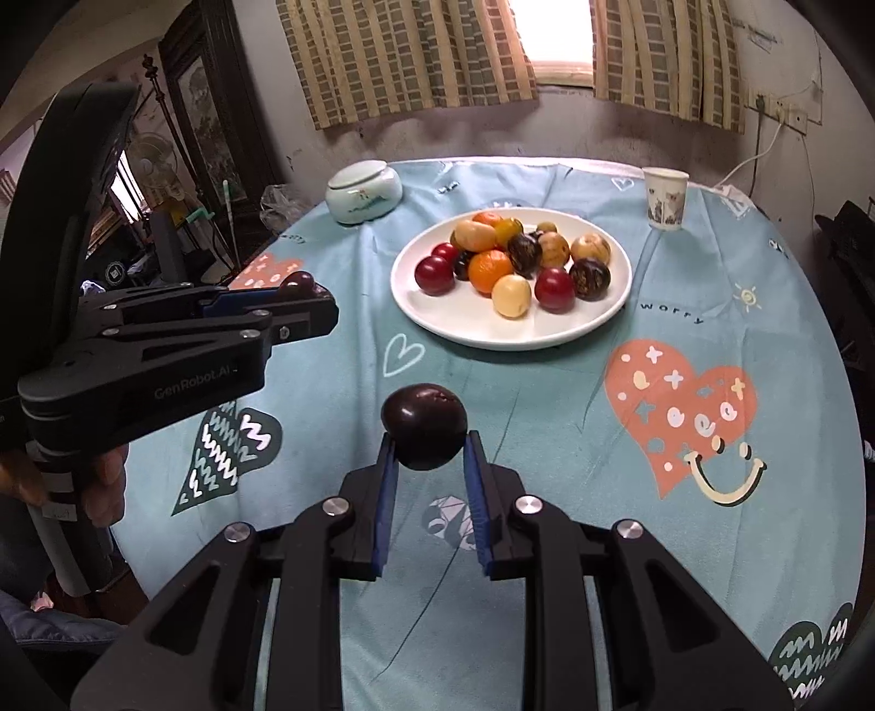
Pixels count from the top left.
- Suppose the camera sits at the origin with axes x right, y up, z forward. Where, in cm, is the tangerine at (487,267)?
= (5.2, 8.7, 31.6)
